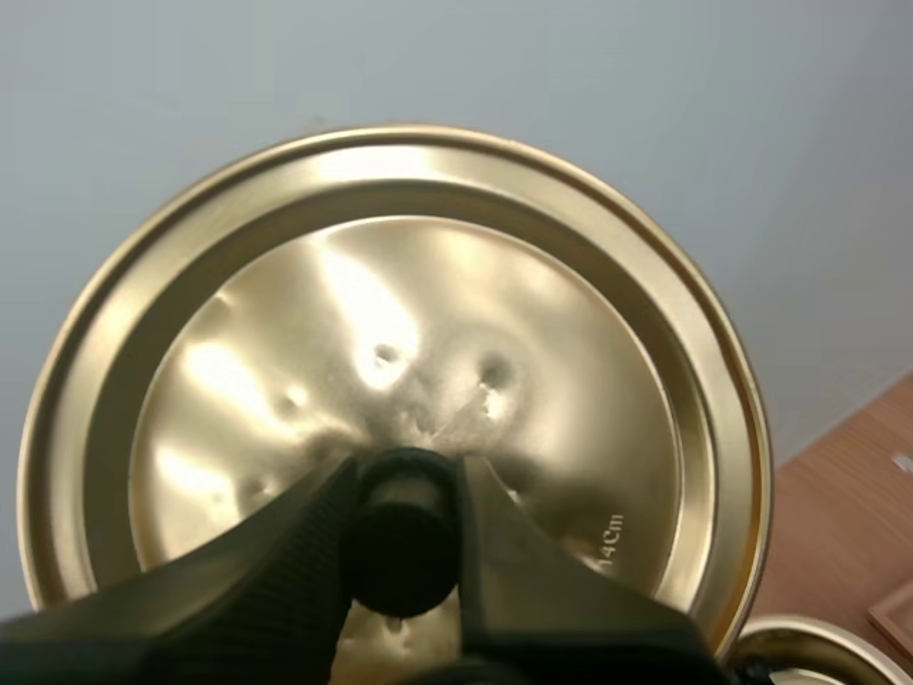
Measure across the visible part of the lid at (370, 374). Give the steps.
Physical span ≈ 16.1 cm
Edges: (52, 354), (758, 399)
Apparent span = √((758 - 52)² + (399 - 354)²) = 707 px
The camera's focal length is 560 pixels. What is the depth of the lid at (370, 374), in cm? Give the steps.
Distance from the camera = focal length · physical span / apparent span = 560 · 16.1 / 707 = 12.8 cm
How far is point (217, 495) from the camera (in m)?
0.133
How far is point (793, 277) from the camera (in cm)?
43.6
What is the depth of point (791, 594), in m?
0.497
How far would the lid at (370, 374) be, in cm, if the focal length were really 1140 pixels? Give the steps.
Distance from the camera = focal length · physical span / apparent span = 1140 · 16.1 / 707 = 26.0 cm
